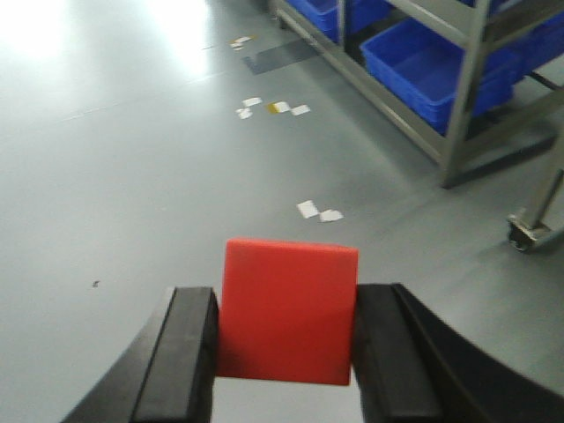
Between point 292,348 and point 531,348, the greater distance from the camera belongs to point 531,348.
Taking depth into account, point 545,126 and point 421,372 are 1.759 m apart.
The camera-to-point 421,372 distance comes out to 0.092 m.
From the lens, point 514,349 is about 1.074 m away.
